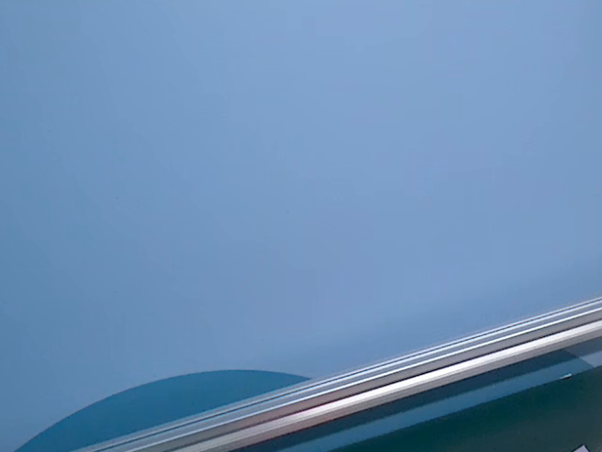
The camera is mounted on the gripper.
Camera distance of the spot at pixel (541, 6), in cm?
52 cm.
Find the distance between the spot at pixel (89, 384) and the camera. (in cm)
62 cm.
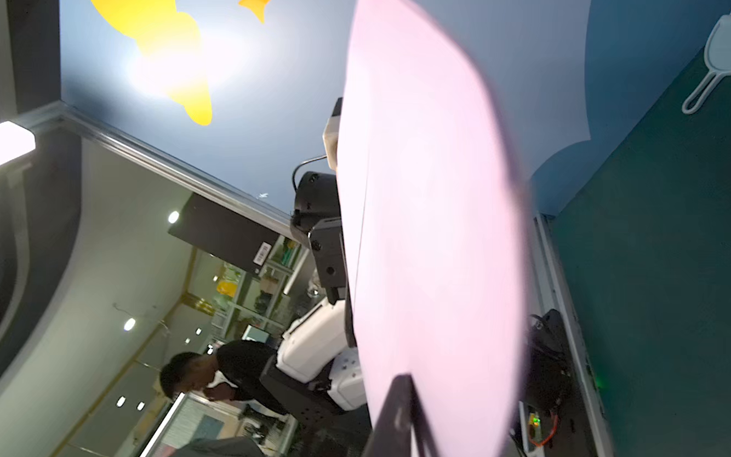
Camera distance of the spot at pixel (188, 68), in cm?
69 cm.
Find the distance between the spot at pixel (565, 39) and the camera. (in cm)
50 cm.
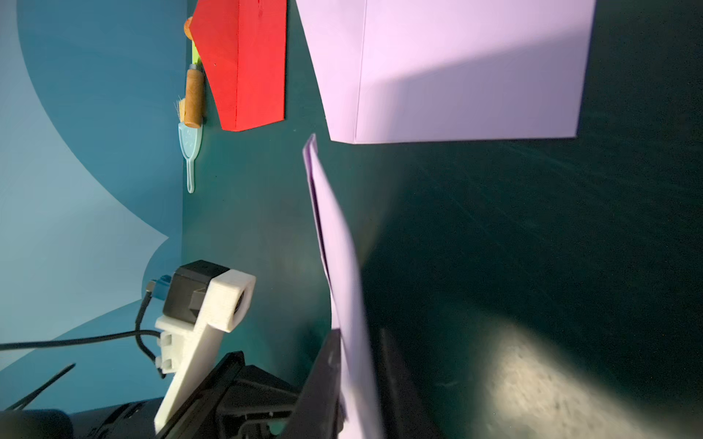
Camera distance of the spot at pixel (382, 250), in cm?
15 cm.
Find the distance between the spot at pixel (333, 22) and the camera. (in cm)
16 cm.
